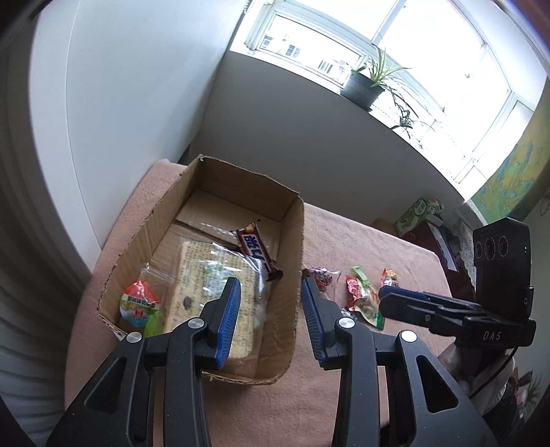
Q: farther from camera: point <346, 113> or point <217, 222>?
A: point <346, 113>
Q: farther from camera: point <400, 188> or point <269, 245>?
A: point <400, 188>
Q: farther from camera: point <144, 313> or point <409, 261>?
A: point <409, 261>
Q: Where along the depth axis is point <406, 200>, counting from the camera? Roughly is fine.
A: 37 in
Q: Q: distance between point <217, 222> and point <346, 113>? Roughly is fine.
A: 25 in
